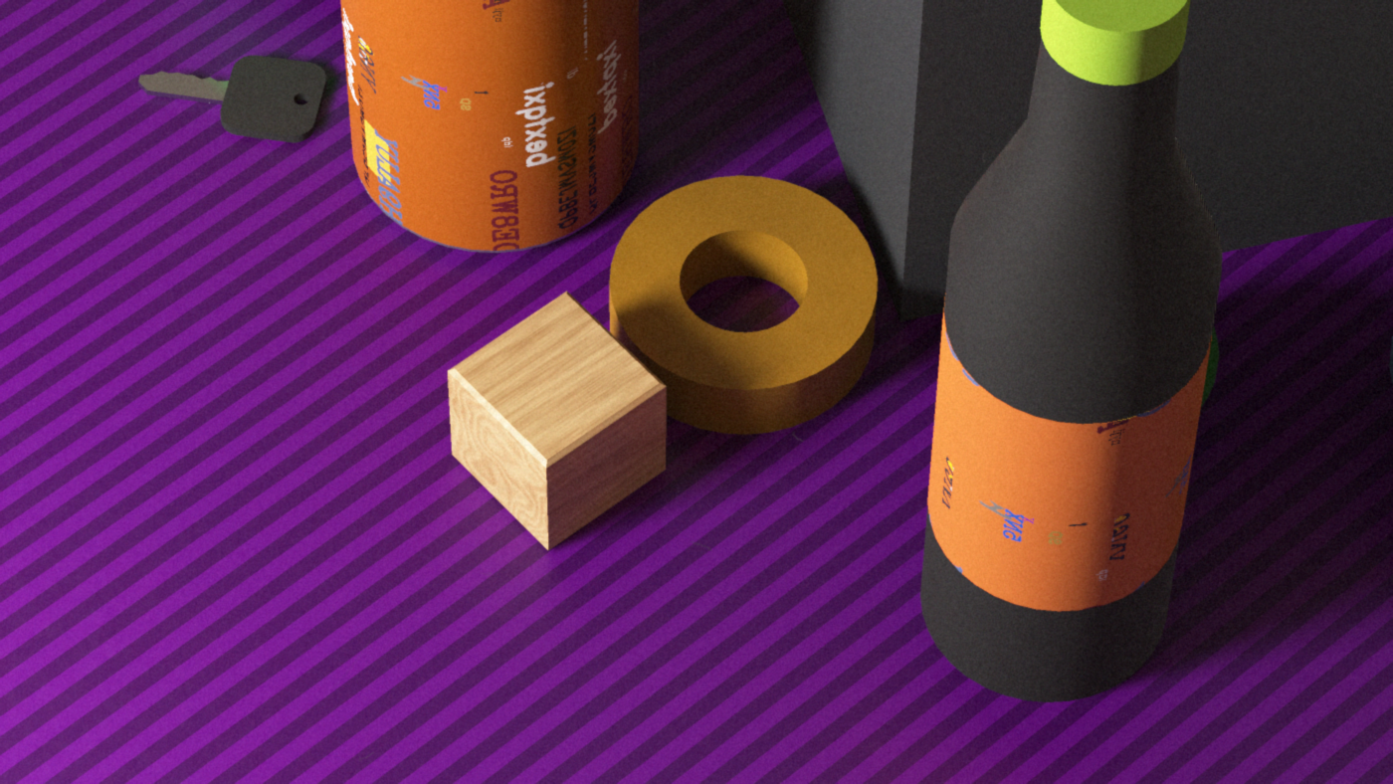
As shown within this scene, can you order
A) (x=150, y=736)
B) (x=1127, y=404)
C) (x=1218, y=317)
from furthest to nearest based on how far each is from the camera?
(x=1218, y=317) → (x=150, y=736) → (x=1127, y=404)

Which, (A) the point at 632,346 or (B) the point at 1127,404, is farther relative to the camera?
(A) the point at 632,346

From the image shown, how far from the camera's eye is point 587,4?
1.175m

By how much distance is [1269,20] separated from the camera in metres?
1.173

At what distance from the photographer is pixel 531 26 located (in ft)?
3.838

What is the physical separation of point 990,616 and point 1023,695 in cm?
3.1

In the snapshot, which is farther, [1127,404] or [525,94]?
[525,94]

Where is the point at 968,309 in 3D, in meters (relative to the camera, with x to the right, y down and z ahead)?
(0.059, -0.018, 1.065)

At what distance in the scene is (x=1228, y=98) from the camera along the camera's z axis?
1.194 m

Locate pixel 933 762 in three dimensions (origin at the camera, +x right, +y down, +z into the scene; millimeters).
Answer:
(56, 88, 1157)

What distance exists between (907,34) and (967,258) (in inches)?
4.24

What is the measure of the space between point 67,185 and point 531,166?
0.128 meters

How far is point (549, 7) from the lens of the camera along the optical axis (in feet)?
3.828

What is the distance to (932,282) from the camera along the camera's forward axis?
4.011 ft

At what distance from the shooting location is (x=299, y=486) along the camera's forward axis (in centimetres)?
120.2

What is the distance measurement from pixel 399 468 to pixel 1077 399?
21.0cm

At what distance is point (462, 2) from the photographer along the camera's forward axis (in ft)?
3.806

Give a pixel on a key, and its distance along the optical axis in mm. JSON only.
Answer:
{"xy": [254, 96], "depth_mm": 1270}
